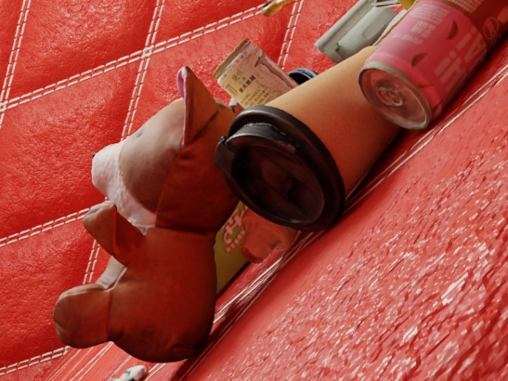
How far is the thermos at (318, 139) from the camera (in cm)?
57.6
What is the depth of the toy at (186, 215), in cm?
60.8
